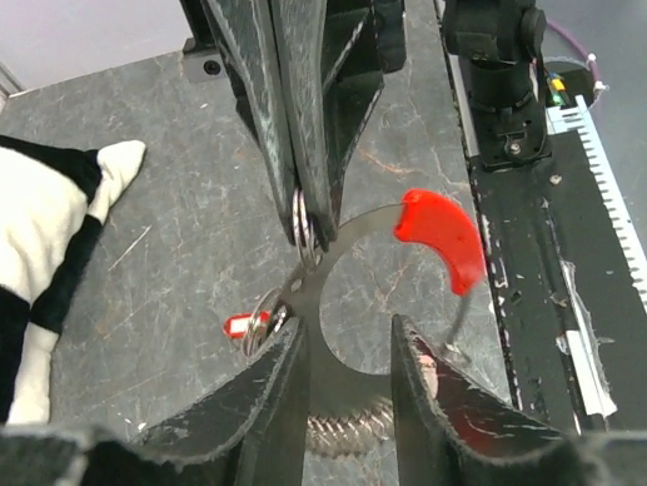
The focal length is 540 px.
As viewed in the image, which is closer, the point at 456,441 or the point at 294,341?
the point at 456,441

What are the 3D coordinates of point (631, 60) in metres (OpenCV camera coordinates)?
(0.334, -0.198, 0.571)

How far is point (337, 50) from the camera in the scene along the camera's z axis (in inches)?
6.14

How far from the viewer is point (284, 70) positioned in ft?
0.433

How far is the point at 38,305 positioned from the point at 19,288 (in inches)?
1.32

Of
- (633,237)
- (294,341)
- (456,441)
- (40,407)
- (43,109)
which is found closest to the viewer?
(456,441)

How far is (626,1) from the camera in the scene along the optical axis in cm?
62.4

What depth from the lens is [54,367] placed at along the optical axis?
57.0cm

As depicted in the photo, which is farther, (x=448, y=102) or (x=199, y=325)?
(x=448, y=102)

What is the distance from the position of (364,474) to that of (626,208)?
0.327m

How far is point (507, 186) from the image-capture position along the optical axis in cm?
52.8

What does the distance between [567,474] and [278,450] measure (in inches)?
2.35

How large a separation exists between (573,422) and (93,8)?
858mm

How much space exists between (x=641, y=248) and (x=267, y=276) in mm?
348

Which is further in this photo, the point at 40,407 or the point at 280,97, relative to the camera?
the point at 40,407

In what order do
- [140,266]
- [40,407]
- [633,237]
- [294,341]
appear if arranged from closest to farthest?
[294,341] → [633,237] → [40,407] → [140,266]

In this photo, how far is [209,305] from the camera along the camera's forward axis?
0.556m

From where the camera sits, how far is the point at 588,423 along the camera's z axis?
0.386 metres

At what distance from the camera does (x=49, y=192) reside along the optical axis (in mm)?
591

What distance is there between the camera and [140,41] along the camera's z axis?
893mm

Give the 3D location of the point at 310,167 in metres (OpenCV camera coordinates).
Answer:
(-0.003, -0.018, 0.131)

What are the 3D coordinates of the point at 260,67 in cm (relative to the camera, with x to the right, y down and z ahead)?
(-1.5, -4.2, 13.2)

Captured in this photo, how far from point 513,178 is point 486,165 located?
1.21 inches
